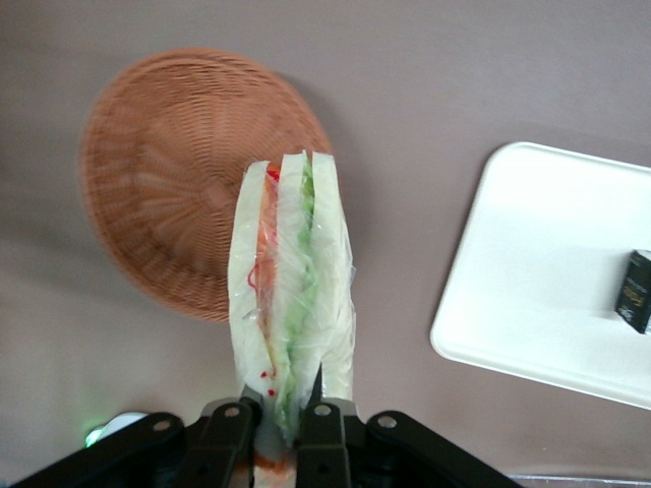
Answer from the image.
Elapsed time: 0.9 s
Could you check which is nearer to the camera, pixel 131,211 or pixel 381,55?
Pixel 381,55
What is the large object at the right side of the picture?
It is a white tray with rounded corners.
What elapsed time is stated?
The stated elapsed time is 0.9 s.
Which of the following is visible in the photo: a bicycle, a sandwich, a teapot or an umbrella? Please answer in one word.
Sandwich
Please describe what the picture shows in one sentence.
A black robotic gripper holds a wrapped sandwich above a grey surface on which a round woven basket and a white tray bearing a small dark item are placed.
quick check: pixel 632,188 or the sandwich at 292,296 closer to cam?
The sandwich at 292,296
